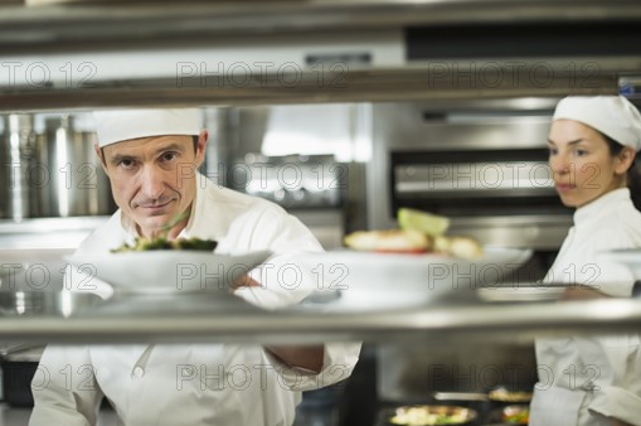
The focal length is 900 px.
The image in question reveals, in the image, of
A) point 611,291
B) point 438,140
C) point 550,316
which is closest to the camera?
point 550,316

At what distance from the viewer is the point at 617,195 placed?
5.23 ft

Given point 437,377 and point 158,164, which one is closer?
point 158,164

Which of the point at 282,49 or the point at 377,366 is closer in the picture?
the point at 282,49

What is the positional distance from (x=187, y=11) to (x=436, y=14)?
0.72 ft

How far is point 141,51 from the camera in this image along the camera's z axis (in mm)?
829

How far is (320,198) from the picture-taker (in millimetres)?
2768

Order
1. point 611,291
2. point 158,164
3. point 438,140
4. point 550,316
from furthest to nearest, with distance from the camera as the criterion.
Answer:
point 438,140, point 158,164, point 611,291, point 550,316

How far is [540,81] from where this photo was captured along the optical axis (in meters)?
1.06

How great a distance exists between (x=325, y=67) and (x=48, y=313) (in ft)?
1.23

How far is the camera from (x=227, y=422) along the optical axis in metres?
1.48

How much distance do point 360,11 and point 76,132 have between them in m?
2.13

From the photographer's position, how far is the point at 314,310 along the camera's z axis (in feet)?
2.61

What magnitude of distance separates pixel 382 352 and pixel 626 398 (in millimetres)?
1318

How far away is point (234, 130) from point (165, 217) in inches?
67.5

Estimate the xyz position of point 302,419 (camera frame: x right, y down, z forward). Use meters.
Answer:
(-0.04, 0.48, 2.10)

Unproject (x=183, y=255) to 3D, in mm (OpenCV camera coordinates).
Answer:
(-129, 40, 841)

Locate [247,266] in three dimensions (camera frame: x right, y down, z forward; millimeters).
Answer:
(-73, 53, 890)

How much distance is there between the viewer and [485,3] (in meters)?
0.77

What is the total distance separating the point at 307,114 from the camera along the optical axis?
10.2 ft

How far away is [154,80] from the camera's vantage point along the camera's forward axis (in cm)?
107

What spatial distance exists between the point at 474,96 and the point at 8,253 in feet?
7.09

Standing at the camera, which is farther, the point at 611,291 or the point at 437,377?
the point at 437,377
